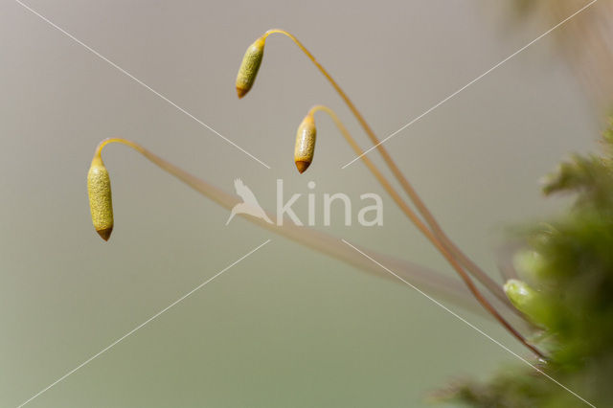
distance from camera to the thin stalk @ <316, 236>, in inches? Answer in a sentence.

The z-distance from the camera to the thin stalk @ <316, 236> is 1.7 inches.

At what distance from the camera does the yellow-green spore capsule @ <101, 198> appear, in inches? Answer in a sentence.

In this image, the depth of the yellow-green spore capsule @ <101, 198> is roughly 1.5 inches.

